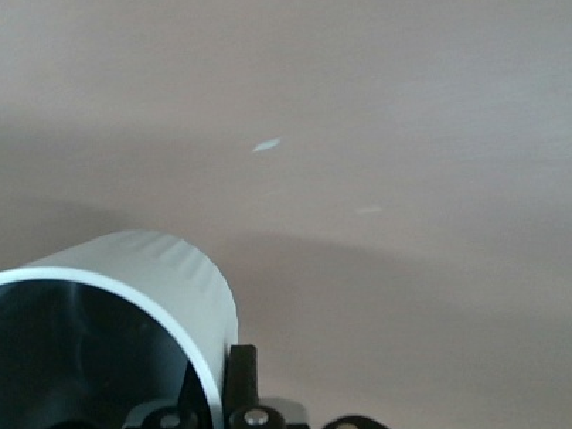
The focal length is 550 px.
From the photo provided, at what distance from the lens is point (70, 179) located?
0.950 feet

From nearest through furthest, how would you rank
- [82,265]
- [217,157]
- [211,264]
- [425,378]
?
[82,265]
[211,264]
[217,157]
[425,378]

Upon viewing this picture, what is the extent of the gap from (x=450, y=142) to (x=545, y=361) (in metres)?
0.130

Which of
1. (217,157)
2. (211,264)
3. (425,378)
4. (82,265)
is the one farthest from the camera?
(425,378)

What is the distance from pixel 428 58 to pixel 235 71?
3.89 inches

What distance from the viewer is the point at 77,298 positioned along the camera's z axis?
22.2 cm

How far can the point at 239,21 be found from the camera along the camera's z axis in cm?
27.5

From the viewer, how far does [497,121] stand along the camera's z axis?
28.3 cm

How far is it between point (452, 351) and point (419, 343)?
0.018 metres

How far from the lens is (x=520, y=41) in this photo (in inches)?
10.87

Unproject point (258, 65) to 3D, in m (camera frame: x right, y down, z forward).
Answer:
(-0.014, -0.077, 0.279)

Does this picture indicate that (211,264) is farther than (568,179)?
No

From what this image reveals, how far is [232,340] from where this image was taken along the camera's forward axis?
20.6cm

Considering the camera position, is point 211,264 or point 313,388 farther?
point 313,388

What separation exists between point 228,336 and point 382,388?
0.477ft

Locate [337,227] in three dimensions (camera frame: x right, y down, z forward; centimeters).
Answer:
(2.7, 0.6, 29.4)

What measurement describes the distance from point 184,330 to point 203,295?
59mm

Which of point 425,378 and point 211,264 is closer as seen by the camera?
point 211,264

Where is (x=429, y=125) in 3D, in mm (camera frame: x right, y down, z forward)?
(74, -46, 284)

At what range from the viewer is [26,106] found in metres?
0.283

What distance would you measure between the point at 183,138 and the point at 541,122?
7.30 inches

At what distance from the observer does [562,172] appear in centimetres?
28.8

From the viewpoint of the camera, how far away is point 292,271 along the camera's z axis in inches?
11.75
